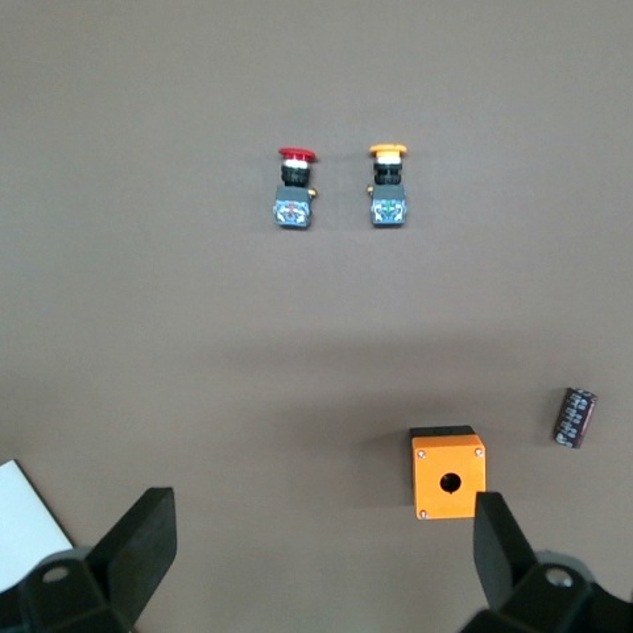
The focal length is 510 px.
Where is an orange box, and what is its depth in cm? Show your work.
Position in the image: (449, 454)
Endpoints: (447, 428), (451, 517)
Size in the image = sqrt((451 - 447)^2 + (517 - 428)^2) = 89 px
Physical size: about 9.3 cm
Distance from the camera = focal length * physical size / size in the image = 510 * 9.3 / 89 = 53.3 cm
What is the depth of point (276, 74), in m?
0.531
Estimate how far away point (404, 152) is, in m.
0.542
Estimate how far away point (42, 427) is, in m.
0.584
